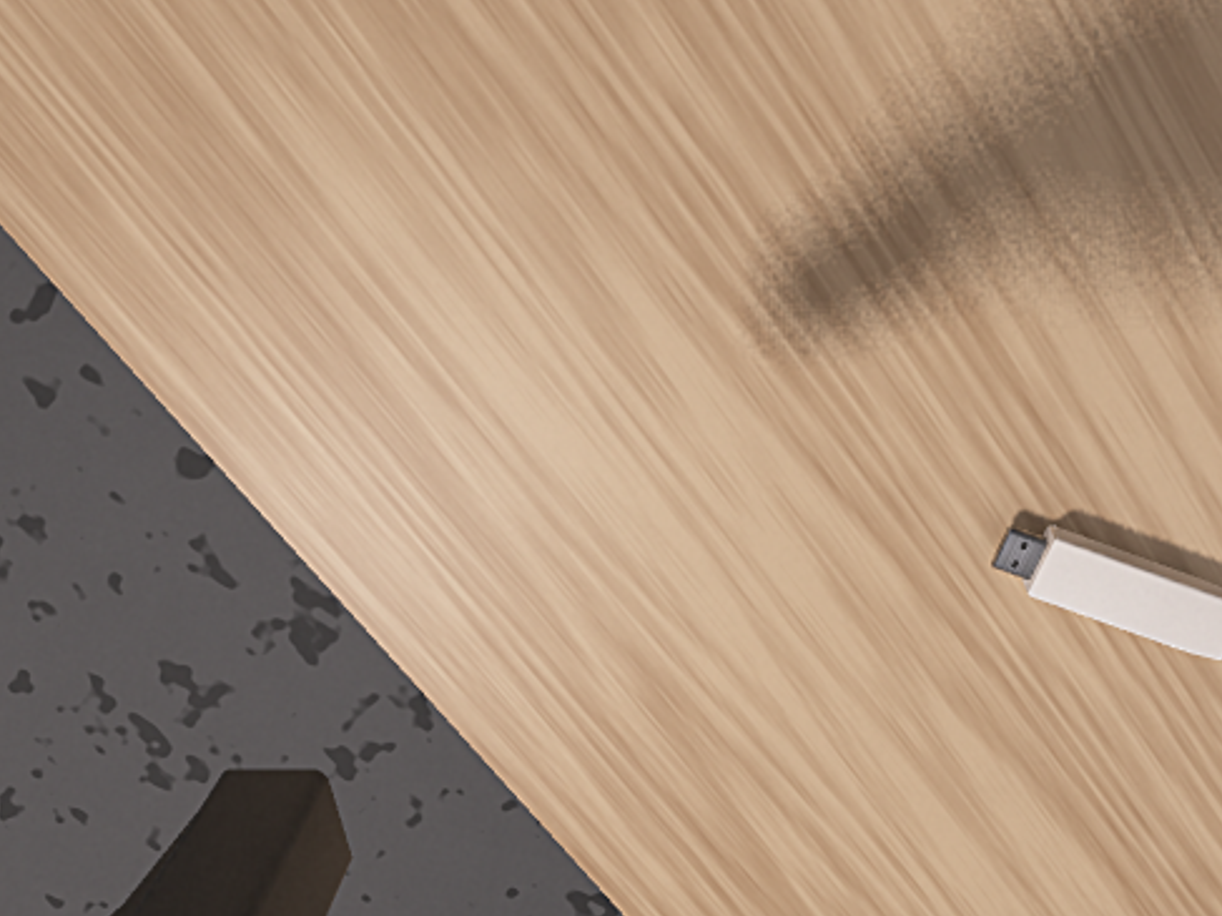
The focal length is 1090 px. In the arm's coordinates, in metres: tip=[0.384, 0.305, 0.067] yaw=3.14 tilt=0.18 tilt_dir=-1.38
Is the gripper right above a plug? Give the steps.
Plug: at (1122, 591)
Going straight down, the gripper lands at: (854, 516)
Offset right in the image ≈ 0.046 m
Offset up in the image ≈ -0.010 m
Image right, in the arm's axes = (cos(yaw), sin(yaw)) = (cos(3.14), sin(3.14)) = (-1.000, 0.002)
Image up, in the arm's axes = (-sin(yaw), cos(yaw)) = (-0.002, -1.000)
Move = offset right * image right + offset up * image up = 0.046 * (-1.000, 0.002) + (-0.010) * (-0.002, -1.000) = (-0.046, 0.010) m
Target = tip + move = (0.384, 0.305) + (-0.046, 0.010) = (0.338, 0.315) m
Distance to move = sqrt((-0.046)^2 + 0.010^2) = 0.047 m
Lined up (within 0.02 m)? 0.047 >= 0.02, so no
